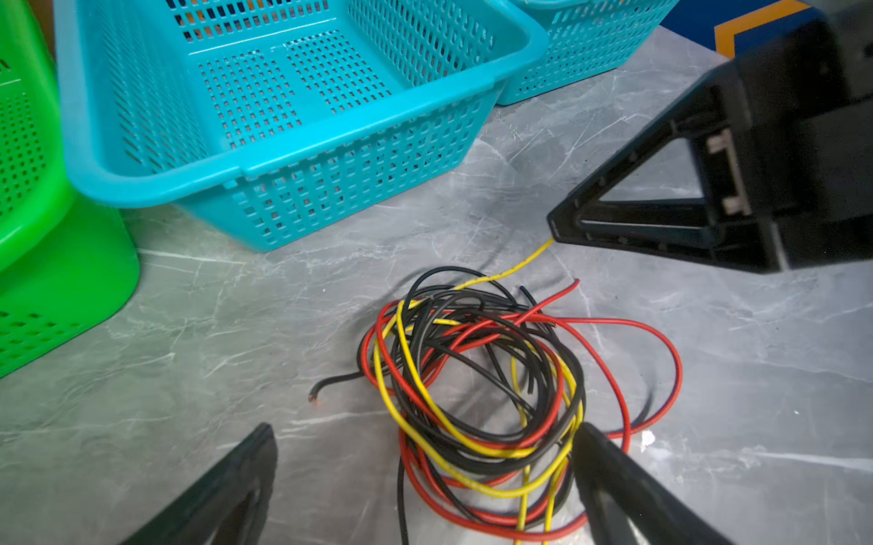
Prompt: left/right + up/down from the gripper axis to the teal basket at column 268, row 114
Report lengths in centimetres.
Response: Shift 15.6 centimeters left and 7.8 centimeters up.

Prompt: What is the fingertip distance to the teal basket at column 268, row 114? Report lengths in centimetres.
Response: Distance is 32.2 centimeters.

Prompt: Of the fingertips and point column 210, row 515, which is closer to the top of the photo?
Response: The fingertips are closer to the top edge than point column 210, row 515.

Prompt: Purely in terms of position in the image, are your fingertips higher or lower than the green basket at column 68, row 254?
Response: In the image, the fingertips appear lower than the green basket at column 68, row 254.

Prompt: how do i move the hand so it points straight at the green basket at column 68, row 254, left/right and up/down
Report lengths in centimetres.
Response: Approximately 18.3 centimeters left and 2.4 centimeters up.

